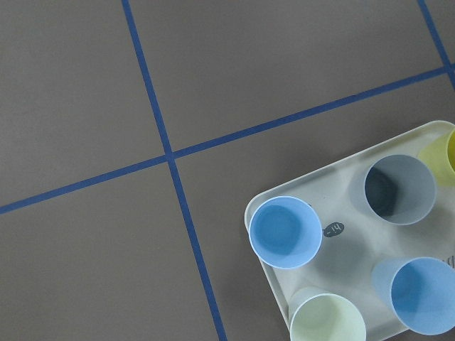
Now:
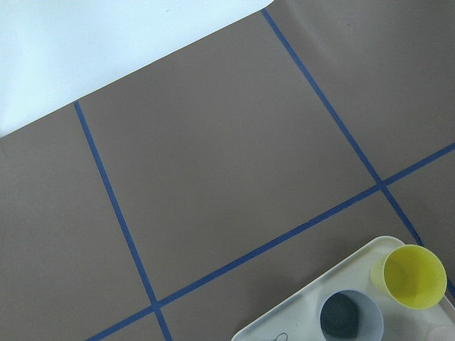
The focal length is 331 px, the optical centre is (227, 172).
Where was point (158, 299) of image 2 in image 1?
[173, 150]
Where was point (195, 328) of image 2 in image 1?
[210, 185]
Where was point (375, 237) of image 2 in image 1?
[431, 121]
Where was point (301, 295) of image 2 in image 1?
[335, 169]
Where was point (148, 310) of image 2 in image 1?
[161, 160]
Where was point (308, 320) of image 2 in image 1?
[338, 196]
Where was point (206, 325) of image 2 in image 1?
[223, 184]
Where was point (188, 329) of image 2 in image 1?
[202, 185]
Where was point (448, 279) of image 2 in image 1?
out of view
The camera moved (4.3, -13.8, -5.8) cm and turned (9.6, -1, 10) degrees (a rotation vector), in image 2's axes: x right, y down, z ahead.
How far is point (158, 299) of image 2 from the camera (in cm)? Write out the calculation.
In image 1: (173, 150)
Lens distortion: small
Without the rotation = (173, 150) rotated by (-9.6, 1, -10) degrees = (180, 215)
Disparity in y = 215 − 299 = -84 px
Pixels from centre = 215 − 172 = 43 px
Depth = (focal length × move down − pixels from centre × move ahead) / disparity = (331 × (-13.8) − 43 × (-5.8)) / (-84) = (-4567.8 − (-249.4)) / (-84) = -4318.4 / (-84) = 51.4 cm
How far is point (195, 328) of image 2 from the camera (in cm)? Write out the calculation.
In image 1: (210, 185)
Lens distortion: small
Without the rotation = (210, 185) rotated by (-9.6, 1, -10) degrees = (223, 243)
Disparity in y = 243 − 328 = -85 px
Pixels from centre = 243 − 172 = 71 px
Depth = (focal length × move down − pixels from centre × move ahead) / disparity = (331 × (-13.8) − 71 × (-5.8)) / (-85) = (-4567.8 − (-411.8)) / (-85) = -4156 / (-85) = 48.9 cm
